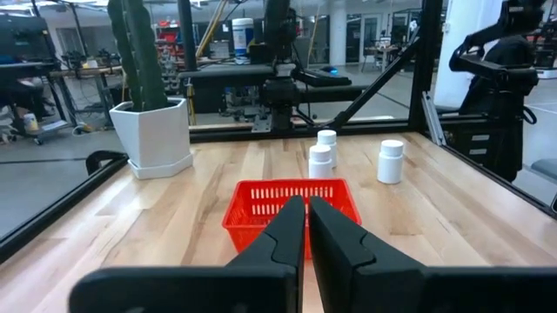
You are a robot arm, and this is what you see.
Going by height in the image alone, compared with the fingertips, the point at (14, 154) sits higher.
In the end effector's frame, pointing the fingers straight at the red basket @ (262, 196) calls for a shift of 38 mm left and 131 mm down.
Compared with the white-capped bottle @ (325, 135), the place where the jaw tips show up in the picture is lower.
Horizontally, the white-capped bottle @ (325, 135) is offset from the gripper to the right.
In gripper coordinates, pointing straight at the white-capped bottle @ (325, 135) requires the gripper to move down.
